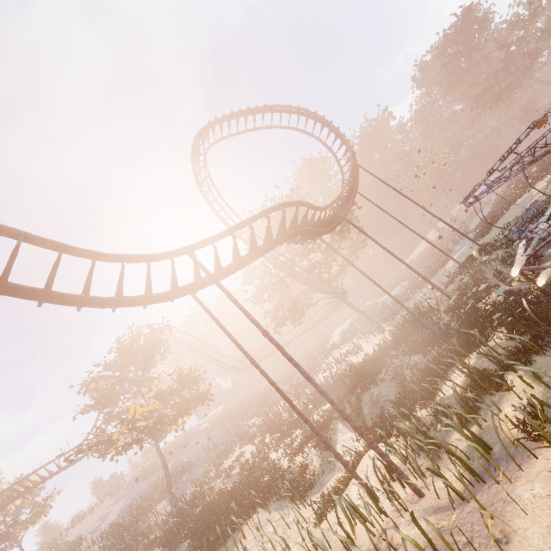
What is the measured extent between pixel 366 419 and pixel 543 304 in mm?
9658

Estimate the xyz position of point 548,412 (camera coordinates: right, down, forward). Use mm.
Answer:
(5969, 2998, 6016)

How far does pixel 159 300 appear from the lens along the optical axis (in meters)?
9.10

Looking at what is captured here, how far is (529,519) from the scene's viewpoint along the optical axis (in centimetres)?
453

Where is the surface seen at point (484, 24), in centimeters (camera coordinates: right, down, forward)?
(3706, -4455, 4891)

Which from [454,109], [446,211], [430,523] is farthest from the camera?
[454,109]

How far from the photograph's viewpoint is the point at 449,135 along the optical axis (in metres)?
64.6

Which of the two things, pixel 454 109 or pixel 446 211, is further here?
pixel 454 109

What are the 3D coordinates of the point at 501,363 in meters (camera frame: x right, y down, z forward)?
(6.50, 2.54, 7.92)

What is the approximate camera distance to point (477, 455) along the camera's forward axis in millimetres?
6602

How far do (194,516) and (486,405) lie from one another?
20633 mm

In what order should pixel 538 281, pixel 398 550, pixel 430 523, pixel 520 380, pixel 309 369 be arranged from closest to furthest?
pixel 430 523 < pixel 398 550 < pixel 538 281 < pixel 520 380 < pixel 309 369

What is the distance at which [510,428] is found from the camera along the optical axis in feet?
21.2

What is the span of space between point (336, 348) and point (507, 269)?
25.5m

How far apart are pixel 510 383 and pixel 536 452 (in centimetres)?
245

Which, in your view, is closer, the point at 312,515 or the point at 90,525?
the point at 312,515

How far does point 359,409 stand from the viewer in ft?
50.5

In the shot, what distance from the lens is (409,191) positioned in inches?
2329

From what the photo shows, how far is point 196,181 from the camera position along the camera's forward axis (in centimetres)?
2217

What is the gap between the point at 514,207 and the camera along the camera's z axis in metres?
24.8

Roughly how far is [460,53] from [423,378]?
64342mm

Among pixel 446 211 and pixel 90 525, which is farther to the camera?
pixel 446 211

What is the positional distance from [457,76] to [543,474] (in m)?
70.5
